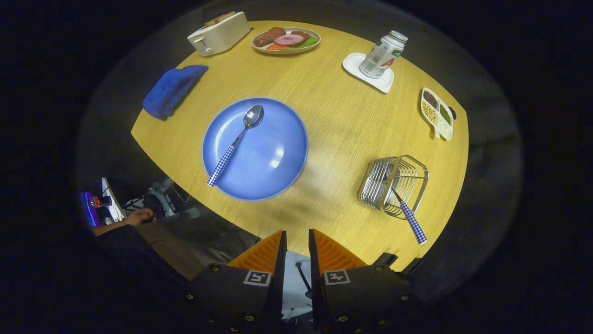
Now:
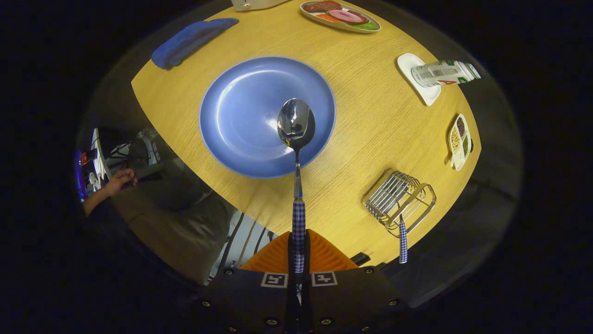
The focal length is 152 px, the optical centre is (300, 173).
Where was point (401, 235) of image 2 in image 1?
[408, 217]
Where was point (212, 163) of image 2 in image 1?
[218, 192]
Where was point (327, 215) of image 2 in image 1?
[329, 220]
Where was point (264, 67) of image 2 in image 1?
[240, 110]
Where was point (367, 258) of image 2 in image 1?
[393, 257]
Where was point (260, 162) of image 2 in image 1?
[254, 183]
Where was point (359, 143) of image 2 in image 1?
[334, 147]
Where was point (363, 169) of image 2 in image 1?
[347, 168]
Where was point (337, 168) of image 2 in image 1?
[322, 173]
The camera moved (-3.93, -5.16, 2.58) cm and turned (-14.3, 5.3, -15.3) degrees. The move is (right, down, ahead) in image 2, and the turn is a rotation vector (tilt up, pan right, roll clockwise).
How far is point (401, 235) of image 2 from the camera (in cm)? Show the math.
In image 1: (408, 217)
Lens distortion: too large to triangulate
Depth by eye ≈ 18.8 cm
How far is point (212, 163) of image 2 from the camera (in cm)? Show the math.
In image 1: (218, 192)
Lens distortion: too large to triangulate
Depth by eye ≈ 23.0 cm
